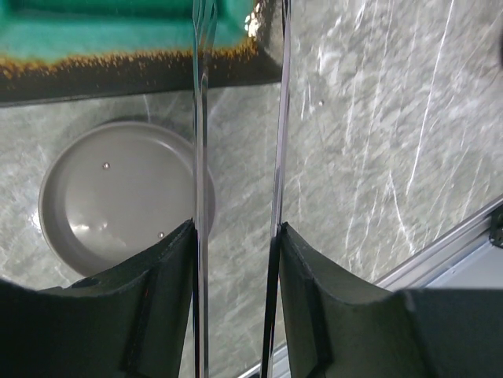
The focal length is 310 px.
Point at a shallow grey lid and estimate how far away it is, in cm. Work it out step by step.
Position in the image: (118, 189)
Endpoints: (42, 230), (192, 151)
Size in the image = sqrt((192 - 42)^2 + (230 - 151)^2) = 170 px
Actual size: about 11.1 cm
Distance from the camera = focal length * actual size / size in the image = 310 * 11.1 / 170 = 20.2 cm
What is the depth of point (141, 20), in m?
0.19
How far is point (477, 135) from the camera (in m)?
0.38
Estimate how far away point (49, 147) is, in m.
0.20
